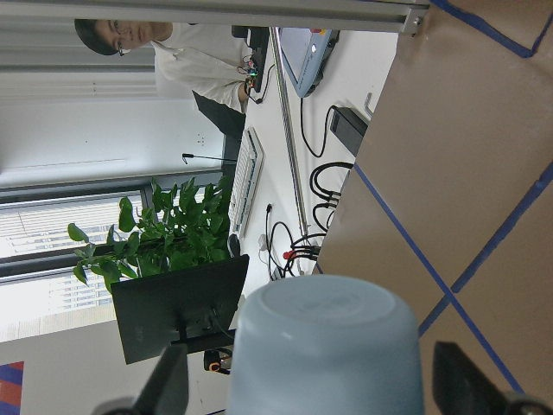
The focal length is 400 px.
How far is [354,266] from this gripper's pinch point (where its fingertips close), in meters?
0.496

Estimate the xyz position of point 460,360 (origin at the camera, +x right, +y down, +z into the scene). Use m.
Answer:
(0.058, 0.049, 0.128)

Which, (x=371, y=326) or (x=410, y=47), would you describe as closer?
(x=371, y=326)

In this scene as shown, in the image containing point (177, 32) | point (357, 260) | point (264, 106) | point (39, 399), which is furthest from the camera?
point (39, 399)

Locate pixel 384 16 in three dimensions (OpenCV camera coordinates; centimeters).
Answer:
(11.0, -19.9, 41.9)

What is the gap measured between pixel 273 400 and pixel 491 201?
347 millimetres

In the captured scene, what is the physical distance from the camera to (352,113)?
0.714m

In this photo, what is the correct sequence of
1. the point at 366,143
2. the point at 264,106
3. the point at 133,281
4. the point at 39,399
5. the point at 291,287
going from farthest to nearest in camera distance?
the point at 39,399 → the point at 264,106 → the point at 133,281 → the point at 366,143 → the point at 291,287

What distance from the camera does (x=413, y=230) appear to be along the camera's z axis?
1.645 ft

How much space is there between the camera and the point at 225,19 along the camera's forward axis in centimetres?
36.5

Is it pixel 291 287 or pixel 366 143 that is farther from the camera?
pixel 366 143

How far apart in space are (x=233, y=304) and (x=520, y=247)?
0.861 meters

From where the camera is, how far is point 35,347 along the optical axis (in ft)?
7.800

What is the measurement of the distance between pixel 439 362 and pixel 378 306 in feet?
0.104

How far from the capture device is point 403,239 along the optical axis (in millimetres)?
523

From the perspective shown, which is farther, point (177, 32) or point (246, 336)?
point (177, 32)

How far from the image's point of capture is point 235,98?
5.348 feet

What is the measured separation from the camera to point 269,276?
4.171 feet

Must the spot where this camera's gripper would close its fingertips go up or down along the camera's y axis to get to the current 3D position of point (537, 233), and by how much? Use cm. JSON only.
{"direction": "up", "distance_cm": 3.5}

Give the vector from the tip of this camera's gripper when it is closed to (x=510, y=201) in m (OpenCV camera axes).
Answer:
(0.203, -0.064, 0.212)

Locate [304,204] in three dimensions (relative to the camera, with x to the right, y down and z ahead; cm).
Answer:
(6.2, -0.7, 94.5)

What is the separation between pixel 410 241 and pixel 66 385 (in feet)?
7.891

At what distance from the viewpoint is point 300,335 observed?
0.393 ft

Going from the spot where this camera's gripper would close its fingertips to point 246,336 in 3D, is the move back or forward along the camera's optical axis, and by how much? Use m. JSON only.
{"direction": "back", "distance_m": 0.030}

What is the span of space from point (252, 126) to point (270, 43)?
0.281 m

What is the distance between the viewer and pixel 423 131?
0.464 metres

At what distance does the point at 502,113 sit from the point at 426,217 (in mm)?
150
